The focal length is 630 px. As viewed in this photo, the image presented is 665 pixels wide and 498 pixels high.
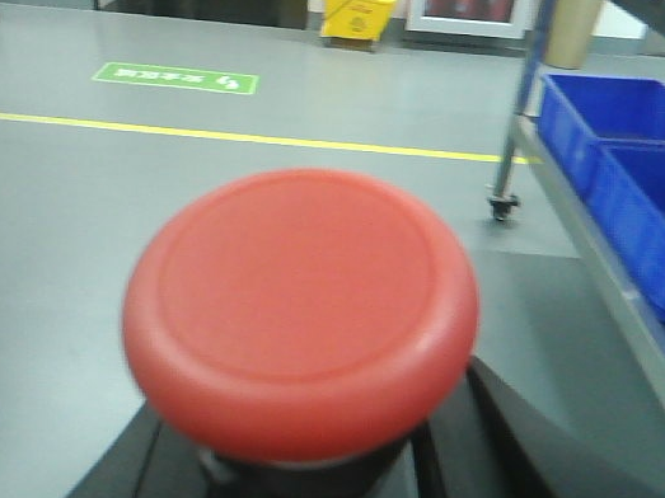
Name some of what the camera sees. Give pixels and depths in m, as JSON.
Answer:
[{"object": "red domed push-button", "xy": [299, 314], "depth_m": 0.073}]

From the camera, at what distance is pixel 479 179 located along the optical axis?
246.7cm

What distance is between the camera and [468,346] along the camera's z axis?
0.246ft

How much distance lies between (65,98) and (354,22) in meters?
1.727

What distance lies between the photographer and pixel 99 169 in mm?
2258

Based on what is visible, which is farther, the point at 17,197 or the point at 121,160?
the point at 121,160

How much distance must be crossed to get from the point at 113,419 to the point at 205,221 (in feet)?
4.594

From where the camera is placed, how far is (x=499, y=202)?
2.147 metres

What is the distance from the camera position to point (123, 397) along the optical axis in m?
1.410

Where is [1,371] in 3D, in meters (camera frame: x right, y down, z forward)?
(-0.756, 0.281, 1.441)

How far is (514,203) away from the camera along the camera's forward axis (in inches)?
84.97

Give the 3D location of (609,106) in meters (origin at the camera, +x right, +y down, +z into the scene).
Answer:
(0.821, -0.425, 1.886)

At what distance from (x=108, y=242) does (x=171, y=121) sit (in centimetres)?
94.1

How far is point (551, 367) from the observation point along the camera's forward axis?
1.623 metres

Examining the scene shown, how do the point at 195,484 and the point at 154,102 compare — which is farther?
the point at 154,102

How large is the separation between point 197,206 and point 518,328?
1743mm

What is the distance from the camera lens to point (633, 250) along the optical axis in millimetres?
1274

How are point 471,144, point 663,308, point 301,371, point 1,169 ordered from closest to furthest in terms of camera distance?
point 301,371 → point 663,308 → point 1,169 → point 471,144
